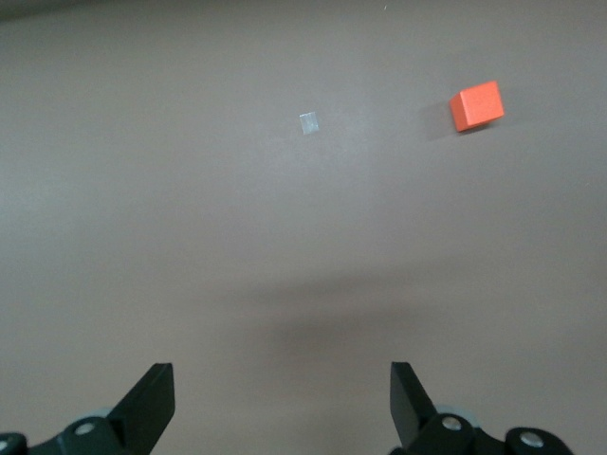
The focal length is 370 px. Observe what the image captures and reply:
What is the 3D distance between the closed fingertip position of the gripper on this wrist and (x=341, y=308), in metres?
0.425

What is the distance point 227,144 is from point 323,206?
6.98 inches

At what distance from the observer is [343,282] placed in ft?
1.890

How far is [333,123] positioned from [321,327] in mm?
317

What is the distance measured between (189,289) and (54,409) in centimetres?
33.1

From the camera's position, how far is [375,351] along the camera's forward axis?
0.583 meters

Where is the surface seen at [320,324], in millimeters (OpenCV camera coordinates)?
(22, 148, 585)

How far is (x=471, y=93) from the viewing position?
493 mm

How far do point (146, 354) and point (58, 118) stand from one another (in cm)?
41.0

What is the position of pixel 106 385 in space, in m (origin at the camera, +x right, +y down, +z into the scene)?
(-0.341, 0.262, 0.622)

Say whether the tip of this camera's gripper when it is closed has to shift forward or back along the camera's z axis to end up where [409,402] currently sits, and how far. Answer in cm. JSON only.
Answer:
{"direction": "back", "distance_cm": 4.3}

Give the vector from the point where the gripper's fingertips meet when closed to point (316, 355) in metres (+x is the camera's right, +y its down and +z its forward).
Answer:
(0.026, 0.138, 0.426)

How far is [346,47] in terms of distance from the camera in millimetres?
541

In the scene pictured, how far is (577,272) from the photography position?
54.8 cm

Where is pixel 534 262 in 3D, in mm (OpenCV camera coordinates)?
(345, 46, 551)

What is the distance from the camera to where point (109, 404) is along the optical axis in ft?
2.050

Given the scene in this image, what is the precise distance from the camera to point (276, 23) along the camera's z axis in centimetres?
54.4

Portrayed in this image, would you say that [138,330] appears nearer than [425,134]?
No

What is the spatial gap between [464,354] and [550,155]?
325 mm

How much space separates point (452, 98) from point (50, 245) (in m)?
0.674

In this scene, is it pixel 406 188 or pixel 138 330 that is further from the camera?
pixel 138 330

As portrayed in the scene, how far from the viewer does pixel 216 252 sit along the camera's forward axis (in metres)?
0.586

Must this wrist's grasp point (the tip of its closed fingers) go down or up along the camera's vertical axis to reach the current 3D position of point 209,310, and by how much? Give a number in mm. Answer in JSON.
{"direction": "down", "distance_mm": 66}

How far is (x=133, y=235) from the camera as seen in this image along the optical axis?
593mm
